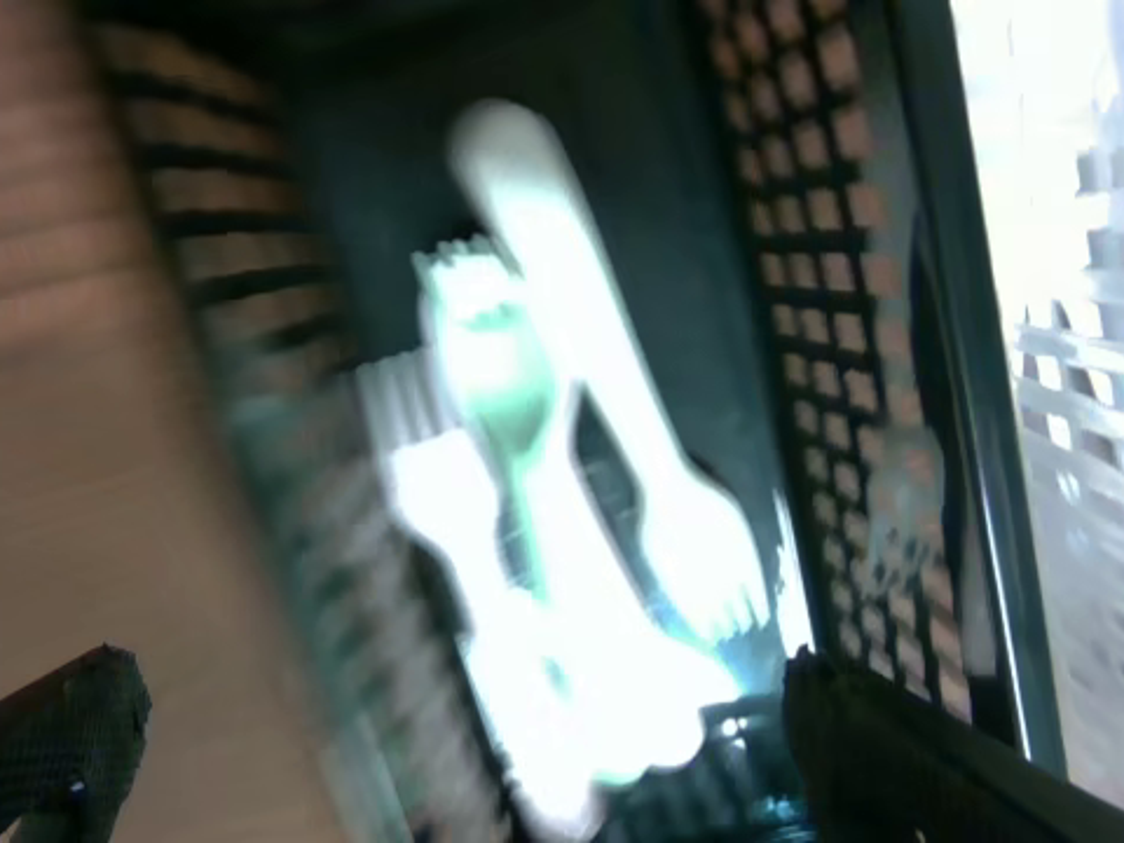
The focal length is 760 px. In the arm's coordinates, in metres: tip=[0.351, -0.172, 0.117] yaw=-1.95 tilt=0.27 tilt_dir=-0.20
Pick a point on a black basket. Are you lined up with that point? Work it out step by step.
Black basket: at (762, 118)
Spot straight below the gripper: (477, 455)
Offset right in the image: about 0.071 m
Offset up in the image: about 0.091 m
Image right, in the arm's axes = (cos(yaw), sin(yaw)) = (cos(-1.95), sin(-1.95)) = (-0.370, -0.929)
Image up, in the arm's axes = (-sin(yaw), cos(yaw)) = (0.929, -0.370)
Move = offset right * image right + offset up * image up = 0.071 * (-0.370, -0.929) + 0.091 * (0.929, -0.370) = (0.058, -0.100) m
New position = tip + move = (0.351, -0.172) + (0.058, -0.100) = (0.409, -0.272) m
Length of the move = sqrt(0.058^2 + (-0.100)^2) = 0.116 m
Lined up (within 0.02 m)? 0.116 >= 0.02, so no
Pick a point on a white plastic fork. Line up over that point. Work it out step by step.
White plastic fork: at (434, 471)
Spot straight below the gripper: (477, 455)
Offset right in the image: about -0.013 m
Offset up in the image: about -0.006 m
Image right, in the arm's axes = (cos(yaw), sin(yaw)) = (cos(-1.95), sin(-1.95)) = (-0.370, -0.929)
Image up, in the arm's axes = (-sin(yaw), cos(yaw)) = (0.929, -0.370)
Move = offset right * image right + offset up * image up = -0.013 * (-0.370, -0.929) + (-0.006) * (0.929, -0.370) = (-0.001, 0.014) m
New position = tip + move = (0.351, -0.172) + (-0.001, 0.014) = (0.350, -0.158) m
Length of the move = sqrt((-0.001)^2 + 0.014^2) = 0.014 m
Lined up to begin with (within 0.02 m)? 0.014 < 0.02, so yes
